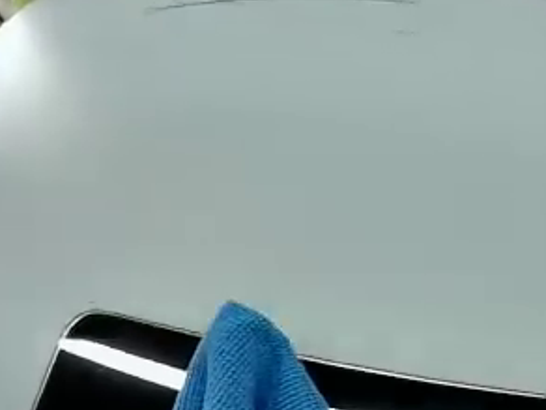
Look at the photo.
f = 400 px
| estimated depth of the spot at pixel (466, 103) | 22 centimeters |
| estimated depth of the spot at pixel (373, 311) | 15 centimeters |
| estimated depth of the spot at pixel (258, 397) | 10 centimeters |
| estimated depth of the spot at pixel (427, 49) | 27 centimeters |
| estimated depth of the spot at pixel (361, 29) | 30 centimeters |
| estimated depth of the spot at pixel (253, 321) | 12 centimeters |
